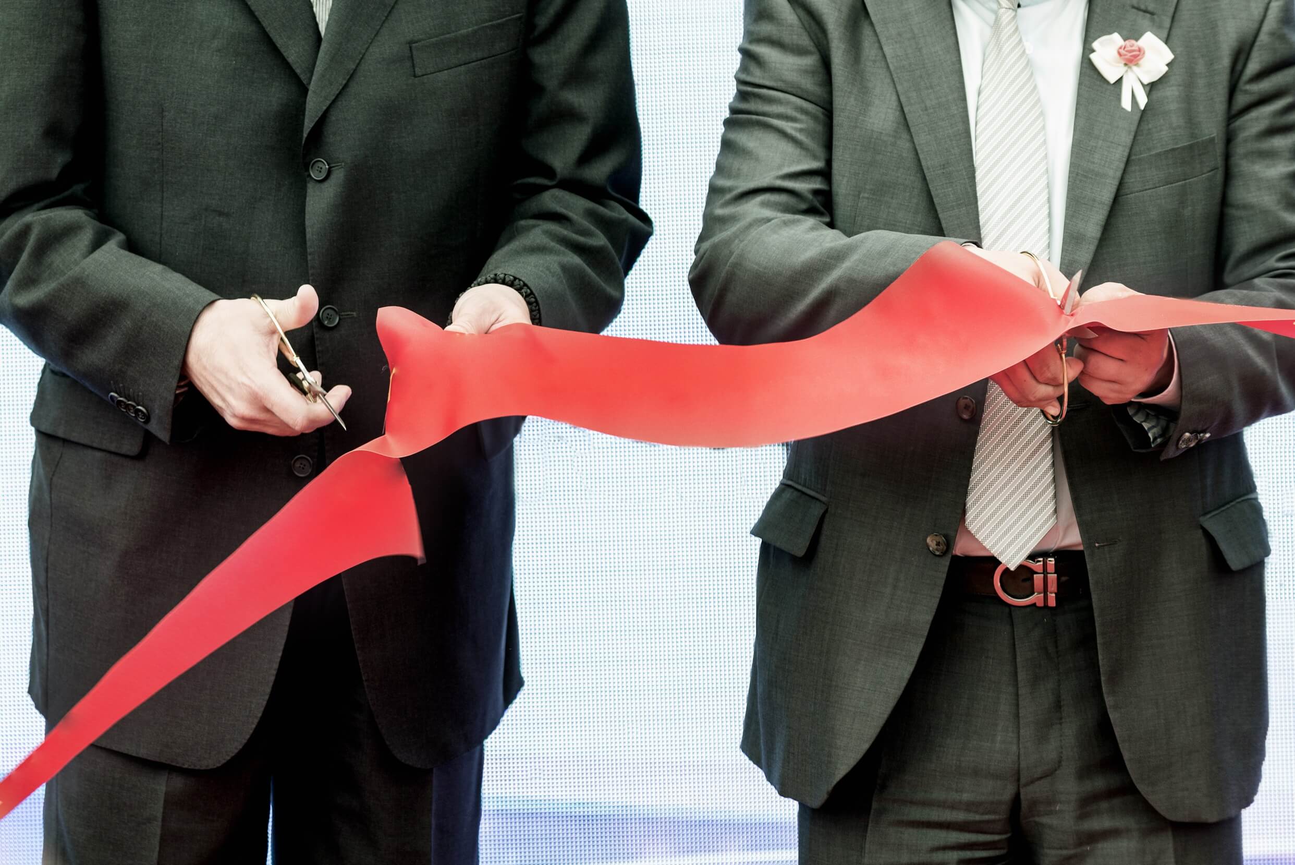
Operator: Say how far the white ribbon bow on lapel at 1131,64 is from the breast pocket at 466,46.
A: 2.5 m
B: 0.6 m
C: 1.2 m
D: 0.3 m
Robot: B
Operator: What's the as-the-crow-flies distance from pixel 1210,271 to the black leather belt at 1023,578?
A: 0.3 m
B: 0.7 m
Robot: A
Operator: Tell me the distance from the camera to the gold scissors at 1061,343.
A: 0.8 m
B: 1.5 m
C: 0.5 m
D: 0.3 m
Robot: B
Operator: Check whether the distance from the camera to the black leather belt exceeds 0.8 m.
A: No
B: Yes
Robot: B
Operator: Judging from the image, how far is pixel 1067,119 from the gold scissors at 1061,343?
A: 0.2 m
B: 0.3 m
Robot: B
